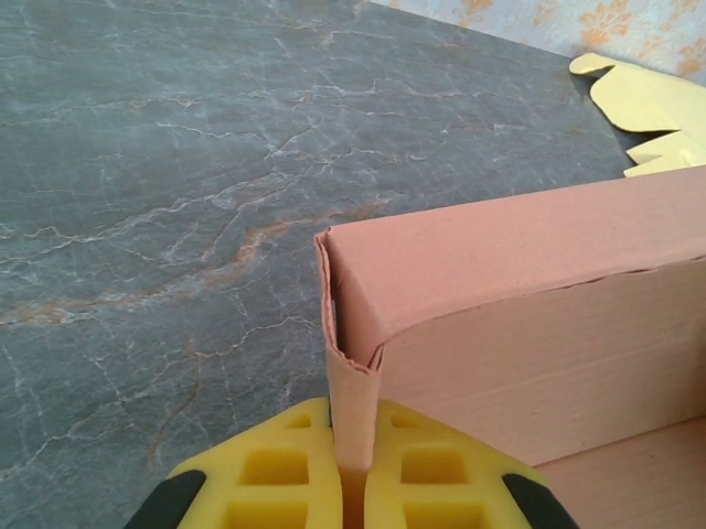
Q: Compute the x-y correction (gripper frame, no approach) needed to point the gripper at the pink paper box located at (496, 254).
A: Right 2.5 centimetres and up 4.0 centimetres.
